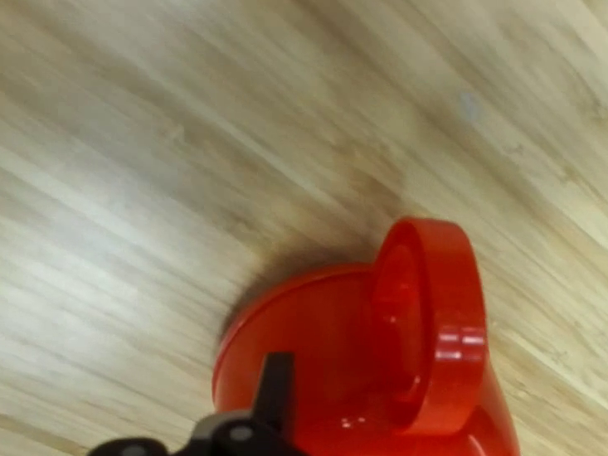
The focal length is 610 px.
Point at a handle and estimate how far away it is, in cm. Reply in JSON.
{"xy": [429, 312], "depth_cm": 14.9}
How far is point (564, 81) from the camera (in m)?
0.192
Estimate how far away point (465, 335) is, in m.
0.146
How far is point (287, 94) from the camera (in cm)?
18.4
